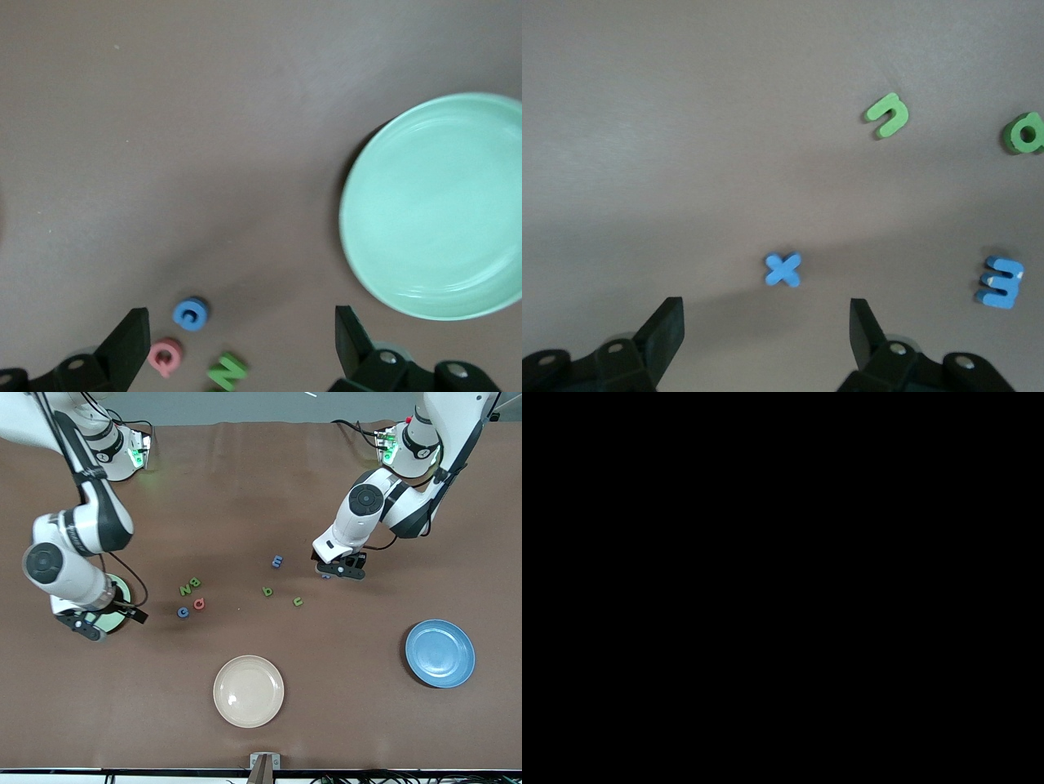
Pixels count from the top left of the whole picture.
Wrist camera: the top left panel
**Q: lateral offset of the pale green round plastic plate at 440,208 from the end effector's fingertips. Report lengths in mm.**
right by 177 millimetres

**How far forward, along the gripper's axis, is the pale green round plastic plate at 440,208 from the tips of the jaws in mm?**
130 millimetres

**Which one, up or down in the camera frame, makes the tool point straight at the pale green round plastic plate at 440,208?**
up

